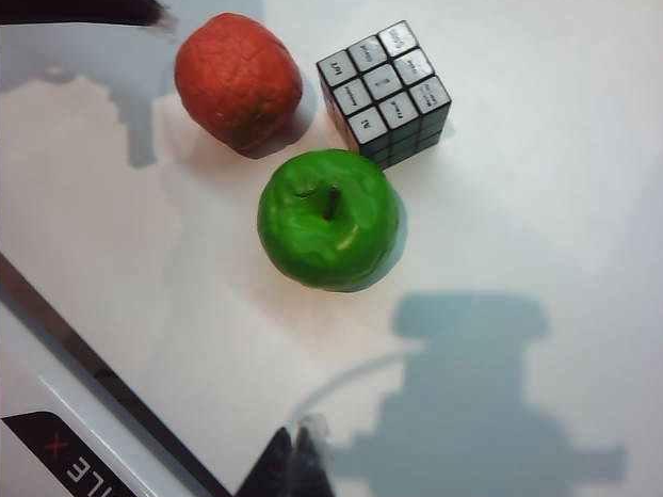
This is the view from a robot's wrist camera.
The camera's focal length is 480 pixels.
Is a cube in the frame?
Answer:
Yes
